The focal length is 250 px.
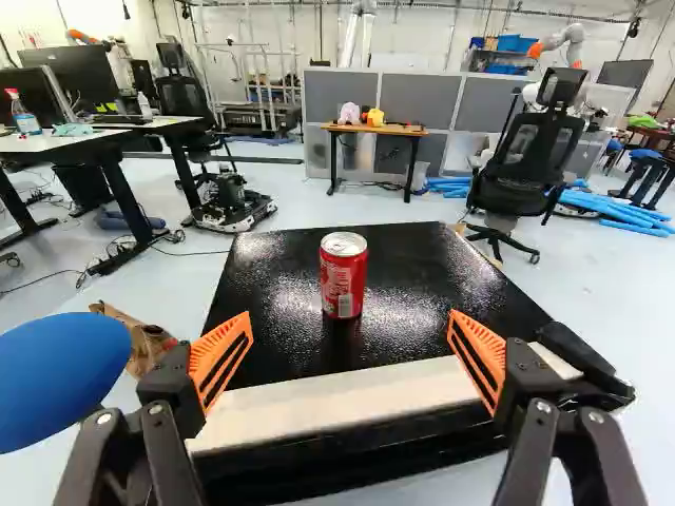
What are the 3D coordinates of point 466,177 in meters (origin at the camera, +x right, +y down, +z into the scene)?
(1.417, -1.028, 3.003)

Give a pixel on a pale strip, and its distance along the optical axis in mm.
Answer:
[348, 400], 251 mm

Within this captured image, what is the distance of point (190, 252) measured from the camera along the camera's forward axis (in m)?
1.842

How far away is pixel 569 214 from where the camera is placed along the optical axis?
2.619 meters

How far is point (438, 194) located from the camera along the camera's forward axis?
3.000 m

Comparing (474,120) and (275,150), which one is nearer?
(474,120)

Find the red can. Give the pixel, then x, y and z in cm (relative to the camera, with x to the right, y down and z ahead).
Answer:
(360, 272), at (1.5, 1.0, 29.9)

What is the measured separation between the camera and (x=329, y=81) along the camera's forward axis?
2664 mm

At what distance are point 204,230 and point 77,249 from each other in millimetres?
882

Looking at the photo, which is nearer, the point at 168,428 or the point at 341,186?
the point at 168,428

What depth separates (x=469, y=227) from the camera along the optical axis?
83.07 inches

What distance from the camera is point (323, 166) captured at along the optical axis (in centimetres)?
326.5

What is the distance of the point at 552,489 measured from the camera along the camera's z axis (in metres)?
0.802

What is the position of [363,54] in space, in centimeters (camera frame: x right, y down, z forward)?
(18.3, -246.9, 294.3)

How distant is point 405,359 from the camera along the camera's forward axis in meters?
0.293

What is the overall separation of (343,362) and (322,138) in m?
3.254

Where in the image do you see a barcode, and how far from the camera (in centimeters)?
[346,305], 32.0 centimeters

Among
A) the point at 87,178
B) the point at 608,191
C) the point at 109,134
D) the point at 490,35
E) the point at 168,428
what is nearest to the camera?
the point at 168,428

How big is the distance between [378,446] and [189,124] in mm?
2237

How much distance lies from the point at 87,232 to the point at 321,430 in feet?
9.342
